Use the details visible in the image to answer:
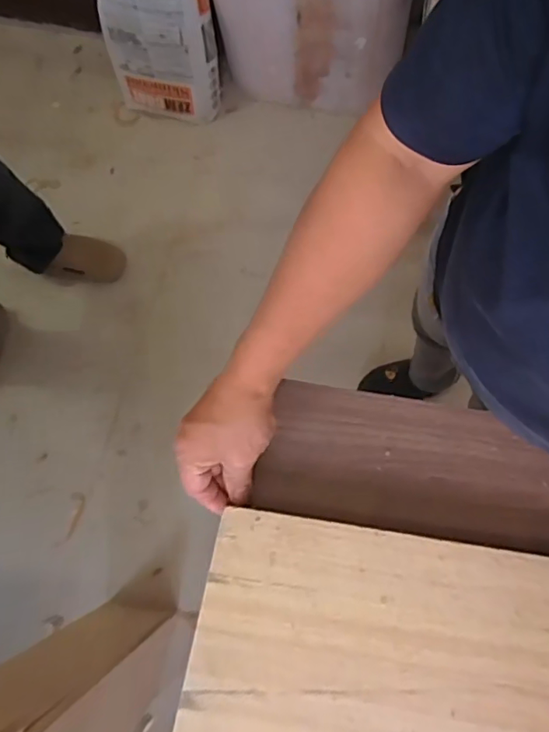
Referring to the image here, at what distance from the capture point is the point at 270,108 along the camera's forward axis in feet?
4.638

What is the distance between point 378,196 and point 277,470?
0.874ft

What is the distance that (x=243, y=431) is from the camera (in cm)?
44.6

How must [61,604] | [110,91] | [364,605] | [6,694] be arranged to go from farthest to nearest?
[110,91] > [61,604] > [6,694] > [364,605]

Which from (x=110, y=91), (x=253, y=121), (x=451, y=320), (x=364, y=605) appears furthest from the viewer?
(x=110, y=91)

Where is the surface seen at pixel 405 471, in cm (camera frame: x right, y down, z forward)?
(12.4, 8.9, 48.8)

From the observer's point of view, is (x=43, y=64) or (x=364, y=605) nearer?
(x=364, y=605)

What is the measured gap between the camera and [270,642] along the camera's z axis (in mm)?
462

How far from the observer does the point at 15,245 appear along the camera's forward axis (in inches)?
47.23

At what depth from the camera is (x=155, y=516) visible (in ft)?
4.323

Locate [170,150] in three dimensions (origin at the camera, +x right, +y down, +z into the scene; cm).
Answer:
(-28.4, -62.0, 144.0)

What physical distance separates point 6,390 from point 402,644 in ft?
3.868

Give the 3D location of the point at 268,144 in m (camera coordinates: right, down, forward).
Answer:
(-0.012, -0.640, 1.406)

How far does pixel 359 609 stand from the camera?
0.459 metres

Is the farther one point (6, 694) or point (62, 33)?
point (62, 33)

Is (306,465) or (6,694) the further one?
(6,694)

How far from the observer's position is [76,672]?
3.163ft

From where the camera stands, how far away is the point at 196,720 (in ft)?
1.515

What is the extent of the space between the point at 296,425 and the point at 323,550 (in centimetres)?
10.4

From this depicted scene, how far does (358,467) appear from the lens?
1.623 feet

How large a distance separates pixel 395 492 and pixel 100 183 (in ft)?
4.291

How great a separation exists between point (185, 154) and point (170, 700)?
1.246m

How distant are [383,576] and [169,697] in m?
0.937
